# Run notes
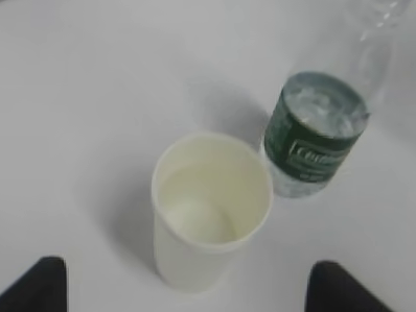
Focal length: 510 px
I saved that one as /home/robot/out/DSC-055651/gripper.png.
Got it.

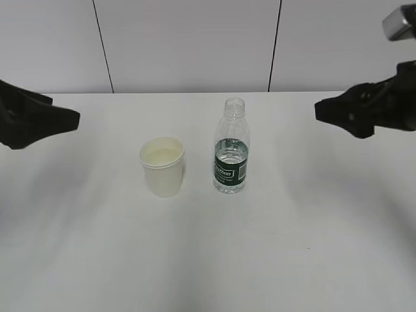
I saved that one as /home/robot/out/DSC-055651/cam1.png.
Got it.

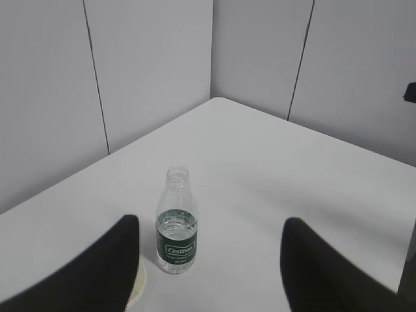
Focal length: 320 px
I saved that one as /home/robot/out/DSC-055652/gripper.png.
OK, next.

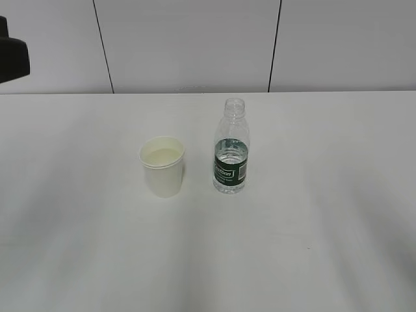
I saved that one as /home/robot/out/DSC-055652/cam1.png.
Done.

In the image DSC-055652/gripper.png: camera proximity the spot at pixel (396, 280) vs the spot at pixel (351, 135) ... spot at pixel (396, 280)
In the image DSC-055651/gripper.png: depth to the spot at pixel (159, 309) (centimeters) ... 33
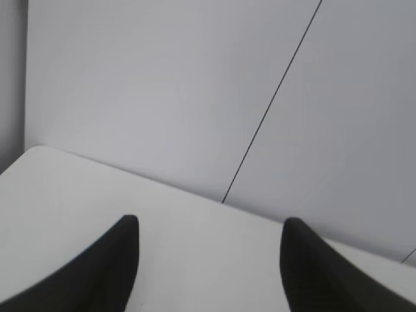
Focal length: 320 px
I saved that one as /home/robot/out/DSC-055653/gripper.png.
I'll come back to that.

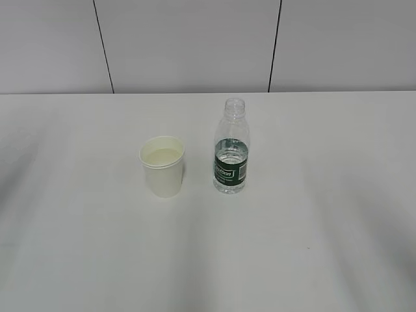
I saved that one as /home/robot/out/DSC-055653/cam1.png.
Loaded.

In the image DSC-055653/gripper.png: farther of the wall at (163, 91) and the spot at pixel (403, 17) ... wall at (163, 91)
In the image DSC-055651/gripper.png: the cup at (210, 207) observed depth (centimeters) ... 36
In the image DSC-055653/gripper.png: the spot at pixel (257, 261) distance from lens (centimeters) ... 55
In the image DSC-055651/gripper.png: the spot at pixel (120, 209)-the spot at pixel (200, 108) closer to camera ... spot at pixel (120, 209)
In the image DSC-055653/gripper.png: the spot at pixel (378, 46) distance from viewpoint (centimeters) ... 47
